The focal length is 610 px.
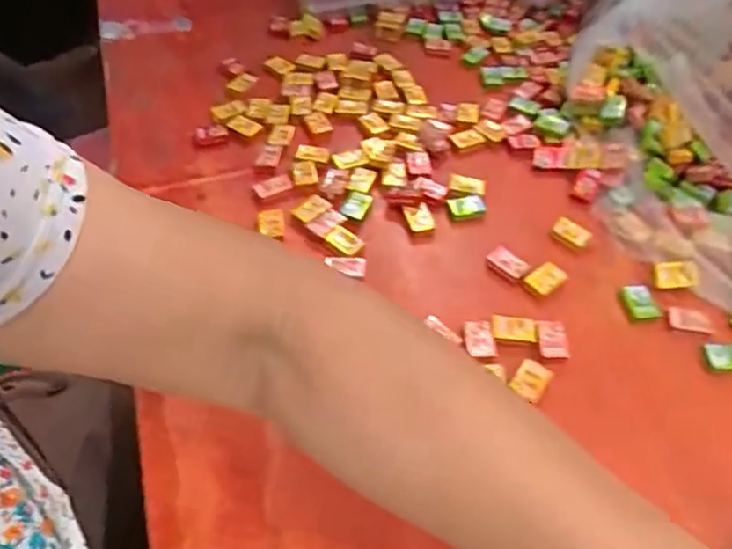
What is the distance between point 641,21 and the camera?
0.500 metres

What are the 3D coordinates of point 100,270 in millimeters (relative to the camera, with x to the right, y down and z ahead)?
(-82, -1, 193)

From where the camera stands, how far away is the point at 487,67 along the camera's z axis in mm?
547

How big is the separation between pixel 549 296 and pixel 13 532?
1.093ft

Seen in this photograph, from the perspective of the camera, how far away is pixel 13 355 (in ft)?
0.724

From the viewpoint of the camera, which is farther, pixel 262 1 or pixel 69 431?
pixel 262 1

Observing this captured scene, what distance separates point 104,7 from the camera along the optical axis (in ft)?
2.005

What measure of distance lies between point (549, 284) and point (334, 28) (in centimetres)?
34.1

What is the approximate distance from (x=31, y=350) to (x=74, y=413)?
213 millimetres

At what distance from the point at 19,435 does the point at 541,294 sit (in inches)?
13.50

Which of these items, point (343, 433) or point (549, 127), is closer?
point (343, 433)

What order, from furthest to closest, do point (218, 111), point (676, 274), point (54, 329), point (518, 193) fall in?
point (218, 111)
point (518, 193)
point (676, 274)
point (54, 329)

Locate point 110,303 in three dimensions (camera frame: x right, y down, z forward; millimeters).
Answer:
(-82, 10, 202)

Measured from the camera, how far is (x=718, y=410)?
1.137 feet

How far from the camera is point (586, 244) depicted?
0.415 m

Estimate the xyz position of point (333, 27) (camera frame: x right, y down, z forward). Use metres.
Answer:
(-0.031, -0.234, 0.583)

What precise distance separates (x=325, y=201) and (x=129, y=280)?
24.7cm

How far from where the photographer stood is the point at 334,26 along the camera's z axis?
0.581 m

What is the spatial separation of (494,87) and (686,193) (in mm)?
193

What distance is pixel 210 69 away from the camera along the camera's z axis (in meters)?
0.535

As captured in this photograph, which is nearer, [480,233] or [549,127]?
[480,233]

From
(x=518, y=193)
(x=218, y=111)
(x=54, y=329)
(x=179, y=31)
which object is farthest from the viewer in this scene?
(x=179, y=31)

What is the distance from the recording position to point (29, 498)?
36.2cm
